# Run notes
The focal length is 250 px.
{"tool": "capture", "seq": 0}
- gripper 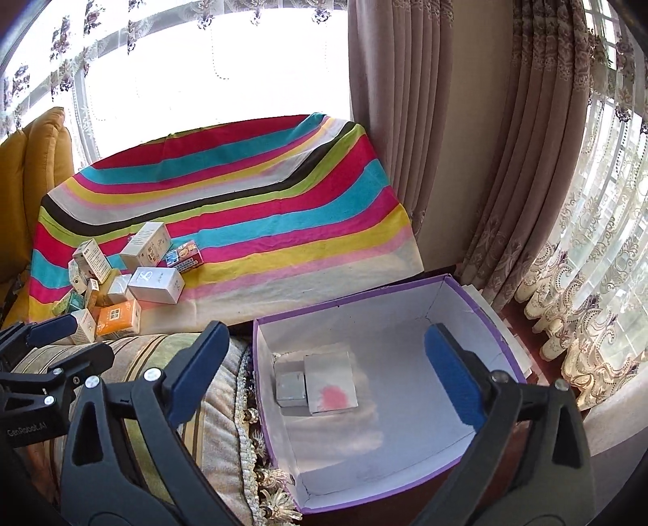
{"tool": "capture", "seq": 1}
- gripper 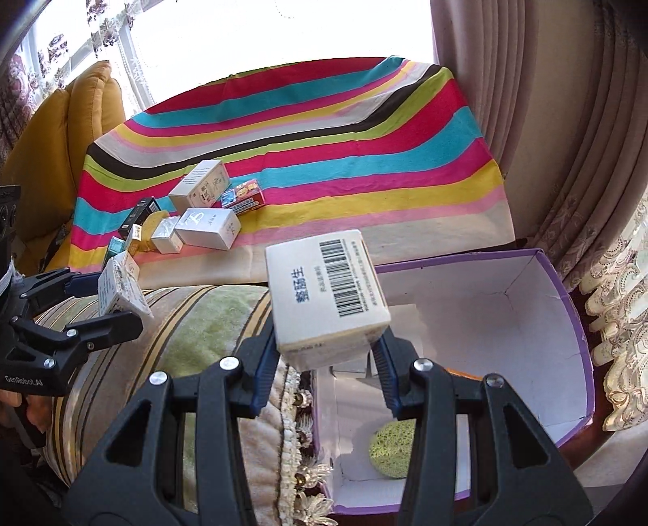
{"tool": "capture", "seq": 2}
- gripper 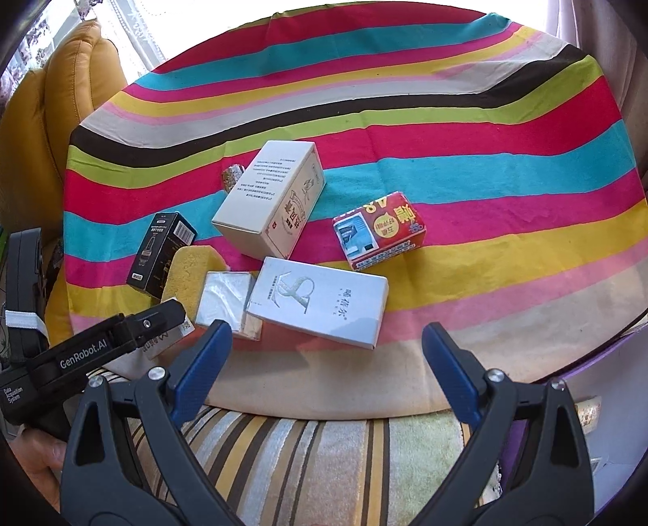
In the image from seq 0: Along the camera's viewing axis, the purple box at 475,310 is 0.309 metres out.
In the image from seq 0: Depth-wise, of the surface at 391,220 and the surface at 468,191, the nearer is the surface at 391,220.
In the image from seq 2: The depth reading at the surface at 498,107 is 0.261 metres.
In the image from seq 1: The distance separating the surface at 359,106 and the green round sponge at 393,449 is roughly 0.648 metres.
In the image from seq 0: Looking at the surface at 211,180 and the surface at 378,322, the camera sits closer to the surface at 378,322.
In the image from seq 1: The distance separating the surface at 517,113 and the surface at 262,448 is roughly 0.785 metres.
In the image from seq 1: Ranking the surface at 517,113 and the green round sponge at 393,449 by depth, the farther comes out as the surface at 517,113.
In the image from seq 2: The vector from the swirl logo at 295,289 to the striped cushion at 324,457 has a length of 0.107 metres.
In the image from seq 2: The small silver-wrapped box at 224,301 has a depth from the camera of 0.160 metres.
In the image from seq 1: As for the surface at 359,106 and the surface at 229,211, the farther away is the surface at 359,106.
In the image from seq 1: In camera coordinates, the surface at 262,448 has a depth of 0.109 metres.
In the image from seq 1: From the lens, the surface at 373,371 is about 0.272 metres away.
